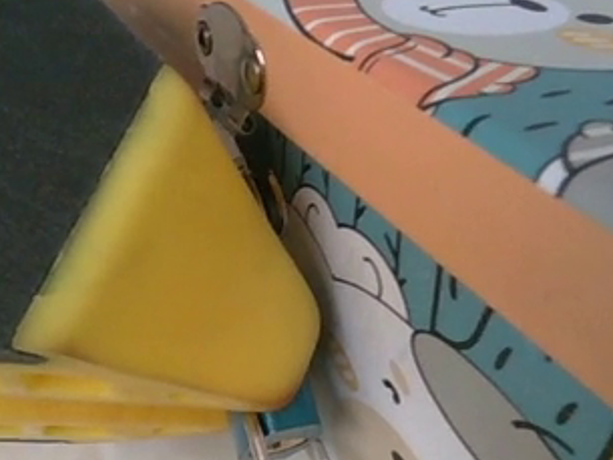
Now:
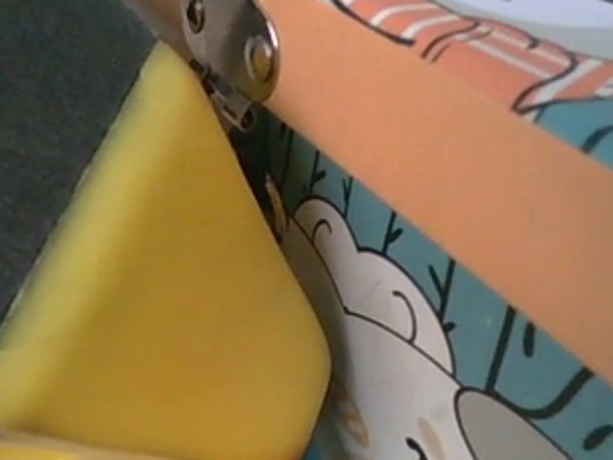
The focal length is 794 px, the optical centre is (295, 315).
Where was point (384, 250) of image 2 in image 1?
moved
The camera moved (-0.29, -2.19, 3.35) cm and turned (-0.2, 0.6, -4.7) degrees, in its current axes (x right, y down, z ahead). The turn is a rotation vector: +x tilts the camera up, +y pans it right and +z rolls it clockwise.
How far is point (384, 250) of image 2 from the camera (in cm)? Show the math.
Match in image 1: it moved, so can't triangulate
Depth: about 7.3 cm
